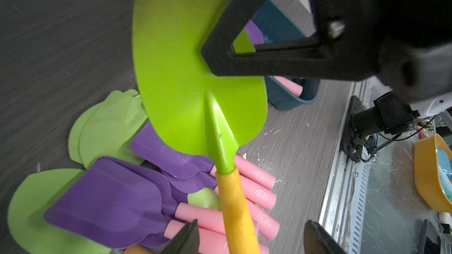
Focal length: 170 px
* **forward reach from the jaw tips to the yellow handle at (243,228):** 1.5 cm
